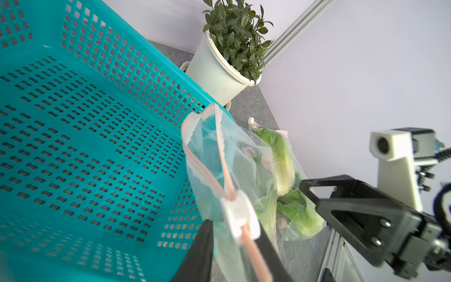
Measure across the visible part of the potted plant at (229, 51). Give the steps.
Actual span ≈ 13.6 cm
Endpoints: (200, 44), (263, 60)
Apparent span = √((263 - 200)² + (60 - 44)²) = 65 px
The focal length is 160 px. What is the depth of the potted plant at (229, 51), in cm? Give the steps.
Depth = focal length × actual span / apparent span = 160 × 13.6 / 65 = 33.5 cm
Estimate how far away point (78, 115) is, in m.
0.24
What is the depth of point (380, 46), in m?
0.50
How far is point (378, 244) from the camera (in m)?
0.15
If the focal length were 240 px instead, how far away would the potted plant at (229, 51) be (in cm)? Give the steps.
Depth = focal length × actual span / apparent span = 240 × 13.6 / 65 = 50.2 cm
